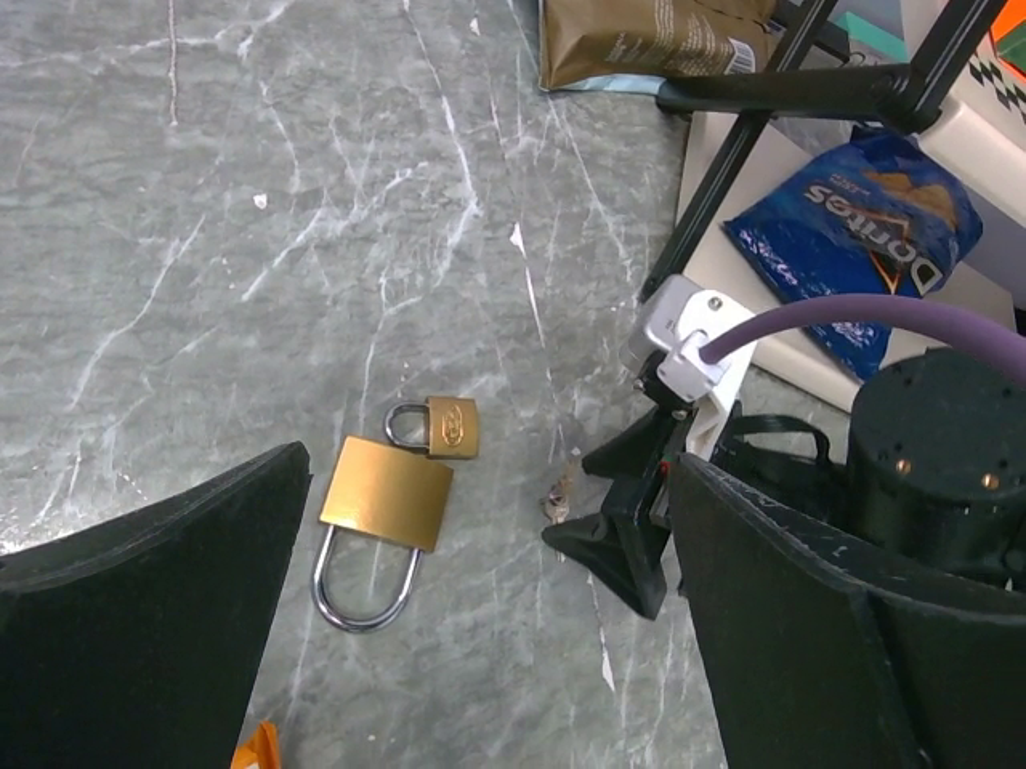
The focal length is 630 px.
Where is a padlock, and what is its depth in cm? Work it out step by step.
Location: (387, 492)
Edge pixels: (348, 629), (401, 451)
Apparent span = sqrt((401 - 348)**2 + (629 - 451)**2) = 186 px
True span ~ 9.8 cm
Depth = focal length * true span / apparent span = 630 * 9.8 / 186 = 33.2 cm
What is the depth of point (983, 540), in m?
0.199
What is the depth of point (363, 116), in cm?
43.9
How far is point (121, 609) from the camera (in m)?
0.080
